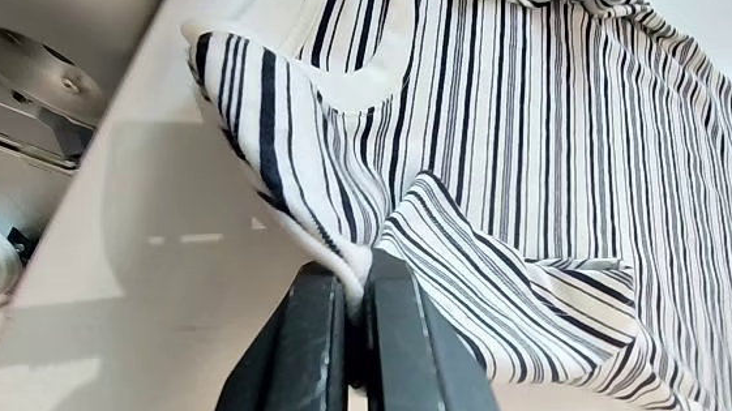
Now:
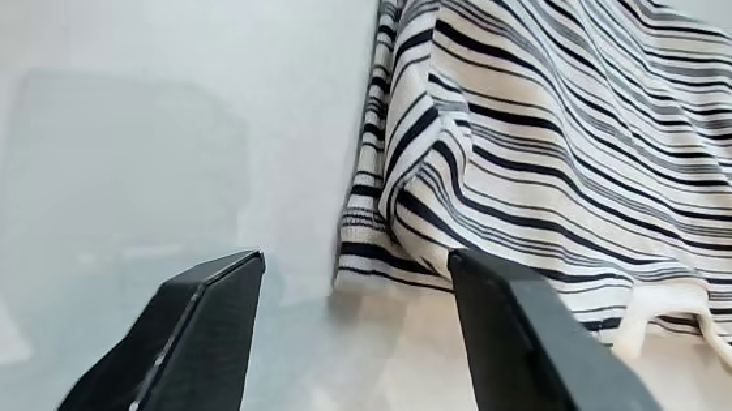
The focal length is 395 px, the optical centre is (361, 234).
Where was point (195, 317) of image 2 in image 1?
on the gripper
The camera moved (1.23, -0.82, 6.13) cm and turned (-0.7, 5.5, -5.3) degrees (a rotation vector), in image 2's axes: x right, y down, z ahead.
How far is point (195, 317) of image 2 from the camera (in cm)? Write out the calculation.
Match in image 1: it moves with the camera, so can't triangulate
Estimated depth ≈ 6.7 cm
